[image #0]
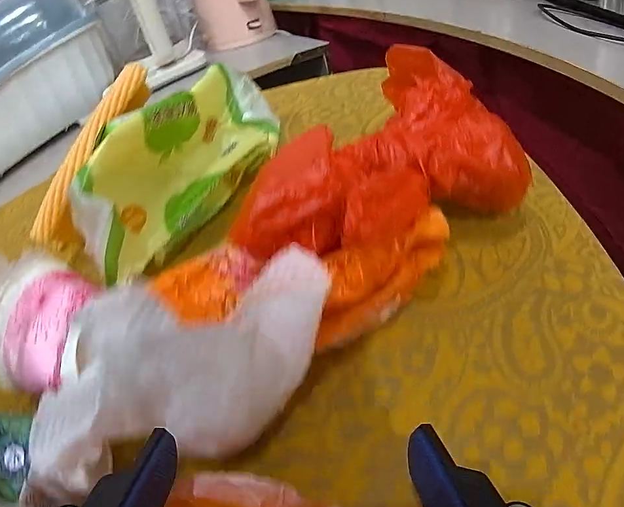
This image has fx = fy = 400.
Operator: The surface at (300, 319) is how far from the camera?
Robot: approx. 14.5 centimetres
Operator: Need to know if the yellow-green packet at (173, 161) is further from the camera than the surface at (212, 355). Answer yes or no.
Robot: yes
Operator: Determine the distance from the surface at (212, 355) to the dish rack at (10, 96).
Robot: approx. 65.4 centimetres
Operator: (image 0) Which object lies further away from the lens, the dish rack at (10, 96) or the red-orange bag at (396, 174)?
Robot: the dish rack
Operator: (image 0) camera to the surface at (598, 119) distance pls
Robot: approx. 37.9 centimetres
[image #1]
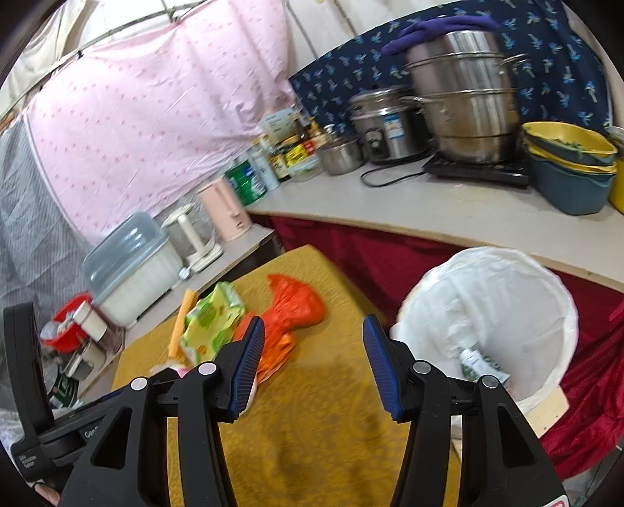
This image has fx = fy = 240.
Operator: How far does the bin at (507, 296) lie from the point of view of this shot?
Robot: approx. 30.2 centimetres
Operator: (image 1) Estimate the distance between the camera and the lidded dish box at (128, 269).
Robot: approx. 64.2 centimetres
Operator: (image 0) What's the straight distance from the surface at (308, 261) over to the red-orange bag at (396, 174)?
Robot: approx. 5.4 centimetres
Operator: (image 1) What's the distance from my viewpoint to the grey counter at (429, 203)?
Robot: approx. 46.4 centimetres
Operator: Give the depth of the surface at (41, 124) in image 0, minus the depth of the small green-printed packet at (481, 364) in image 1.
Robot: 20.5 centimetres
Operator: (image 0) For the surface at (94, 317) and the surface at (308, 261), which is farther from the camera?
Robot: the surface at (308, 261)
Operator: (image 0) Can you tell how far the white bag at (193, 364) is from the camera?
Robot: approx. 11.9 centimetres
